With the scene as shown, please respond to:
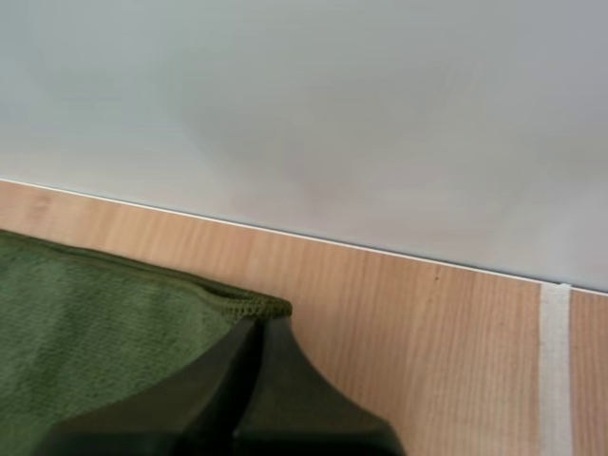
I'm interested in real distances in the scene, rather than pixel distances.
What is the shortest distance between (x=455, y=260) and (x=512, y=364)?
0.161ft

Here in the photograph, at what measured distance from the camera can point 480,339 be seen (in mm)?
158

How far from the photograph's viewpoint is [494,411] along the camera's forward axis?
14.7cm

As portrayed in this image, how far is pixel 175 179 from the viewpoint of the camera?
0.172 metres

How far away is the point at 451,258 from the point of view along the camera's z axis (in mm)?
172

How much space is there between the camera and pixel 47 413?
0.510 ft

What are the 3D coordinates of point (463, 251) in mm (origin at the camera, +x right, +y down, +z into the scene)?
(69, 9, 164)

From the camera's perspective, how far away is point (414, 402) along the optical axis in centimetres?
15.1

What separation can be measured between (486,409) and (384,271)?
70mm

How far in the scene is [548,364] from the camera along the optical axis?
15.1 cm

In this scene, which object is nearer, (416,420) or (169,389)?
(169,389)

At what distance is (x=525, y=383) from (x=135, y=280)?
0.182 m

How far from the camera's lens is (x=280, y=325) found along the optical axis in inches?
4.25

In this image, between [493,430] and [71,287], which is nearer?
[493,430]

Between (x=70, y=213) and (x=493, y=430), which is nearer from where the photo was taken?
(x=493, y=430)

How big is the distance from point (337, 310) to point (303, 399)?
10.6cm

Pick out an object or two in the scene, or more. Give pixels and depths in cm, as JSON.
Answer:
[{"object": "green towel", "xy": [104, 323], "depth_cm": 17.5}]

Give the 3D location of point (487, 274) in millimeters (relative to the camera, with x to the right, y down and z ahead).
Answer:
(82, 20, 168)
